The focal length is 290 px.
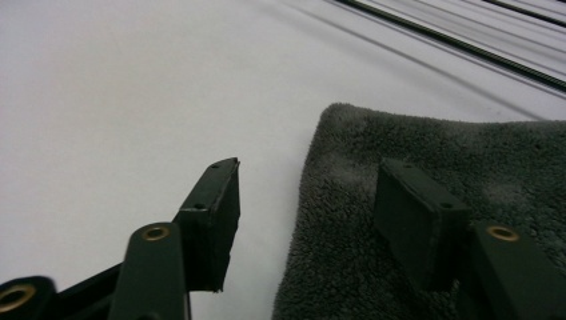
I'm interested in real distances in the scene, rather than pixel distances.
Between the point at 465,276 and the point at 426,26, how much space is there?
0.614 feet

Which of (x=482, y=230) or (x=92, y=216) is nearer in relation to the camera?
(x=482, y=230)

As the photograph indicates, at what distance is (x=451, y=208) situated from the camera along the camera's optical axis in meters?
0.066

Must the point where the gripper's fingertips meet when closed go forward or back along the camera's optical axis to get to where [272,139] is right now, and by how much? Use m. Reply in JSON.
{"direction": "forward", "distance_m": 0.050}

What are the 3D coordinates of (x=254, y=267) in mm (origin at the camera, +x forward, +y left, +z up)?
(127, 12, -47)

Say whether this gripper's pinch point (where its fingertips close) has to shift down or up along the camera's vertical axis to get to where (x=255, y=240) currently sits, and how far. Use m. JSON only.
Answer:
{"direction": "down", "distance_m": 0.029}

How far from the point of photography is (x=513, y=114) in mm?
156

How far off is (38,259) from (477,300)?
0.579 ft

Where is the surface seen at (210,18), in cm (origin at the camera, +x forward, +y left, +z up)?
(22.6, 5.6, 11.2)

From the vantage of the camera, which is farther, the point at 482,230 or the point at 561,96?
the point at 561,96

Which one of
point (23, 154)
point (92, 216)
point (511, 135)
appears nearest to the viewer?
point (511, 135)

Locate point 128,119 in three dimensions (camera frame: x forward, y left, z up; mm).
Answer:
(179, 95, 26)

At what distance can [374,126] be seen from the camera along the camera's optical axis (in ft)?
0.387

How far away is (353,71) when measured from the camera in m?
0.183

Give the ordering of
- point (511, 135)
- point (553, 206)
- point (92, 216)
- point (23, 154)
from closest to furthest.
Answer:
point (553, 206), point (511, 135), point (92, 216), point (23, 154)

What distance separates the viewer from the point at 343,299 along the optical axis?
0.281 ft

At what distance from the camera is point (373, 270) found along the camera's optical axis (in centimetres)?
8.8

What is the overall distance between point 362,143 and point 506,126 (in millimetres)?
68

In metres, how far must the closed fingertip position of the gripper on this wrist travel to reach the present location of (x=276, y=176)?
0.039

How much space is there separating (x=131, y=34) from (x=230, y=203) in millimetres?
204

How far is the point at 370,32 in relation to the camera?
0.200 m

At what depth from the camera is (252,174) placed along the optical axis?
0.152m

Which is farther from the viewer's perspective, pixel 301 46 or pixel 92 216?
pixel 301 46

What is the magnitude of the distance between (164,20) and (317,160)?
19.2 cm

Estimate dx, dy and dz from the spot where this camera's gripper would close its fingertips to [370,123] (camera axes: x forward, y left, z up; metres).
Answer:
(0.007, -0.027, 0.024)

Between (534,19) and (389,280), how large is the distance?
0.214m

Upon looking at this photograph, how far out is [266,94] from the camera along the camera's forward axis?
0.179 meters
